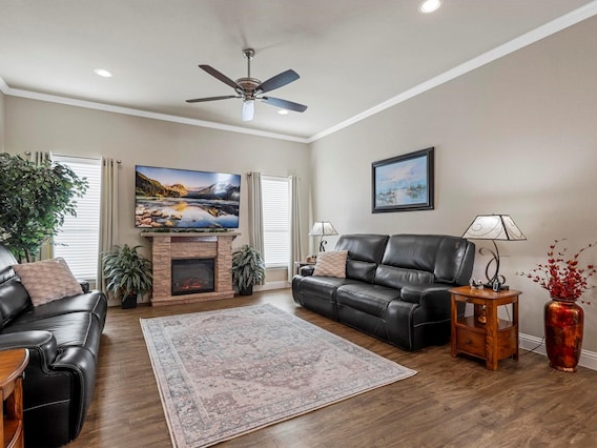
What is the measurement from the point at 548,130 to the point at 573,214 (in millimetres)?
840

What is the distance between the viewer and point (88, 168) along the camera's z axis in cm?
484

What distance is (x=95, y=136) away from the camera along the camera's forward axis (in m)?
4.86

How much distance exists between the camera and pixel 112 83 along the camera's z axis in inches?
163

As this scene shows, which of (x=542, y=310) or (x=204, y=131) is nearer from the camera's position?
(x=542, y=310)

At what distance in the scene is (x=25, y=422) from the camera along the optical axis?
5.34 feet

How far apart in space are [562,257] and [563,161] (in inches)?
35.4

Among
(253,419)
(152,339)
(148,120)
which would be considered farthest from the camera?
(148,120)

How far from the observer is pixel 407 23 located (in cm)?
299

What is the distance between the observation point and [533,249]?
3201 mm

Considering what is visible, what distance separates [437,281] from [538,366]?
1.13m

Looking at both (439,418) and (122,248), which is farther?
(122,248)

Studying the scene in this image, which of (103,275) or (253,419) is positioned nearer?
(253,419)

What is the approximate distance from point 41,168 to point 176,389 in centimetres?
317

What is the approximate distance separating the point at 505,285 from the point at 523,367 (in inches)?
29.9

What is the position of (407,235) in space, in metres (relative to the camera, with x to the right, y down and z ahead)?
(1.47, 0.15, 4.27)

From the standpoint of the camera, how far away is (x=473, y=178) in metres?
3.78

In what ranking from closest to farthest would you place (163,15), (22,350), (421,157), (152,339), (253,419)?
(22,350), (253,419), (163,15), (152,339), (421,157)

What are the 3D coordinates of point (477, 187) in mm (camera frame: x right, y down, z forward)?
(2107, -427, 3737)

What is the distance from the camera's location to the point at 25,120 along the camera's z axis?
173 inches

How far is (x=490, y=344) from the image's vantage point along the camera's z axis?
9.04 feet

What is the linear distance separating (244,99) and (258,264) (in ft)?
10.5

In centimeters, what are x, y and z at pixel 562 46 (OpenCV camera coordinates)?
(248, -167, 300)
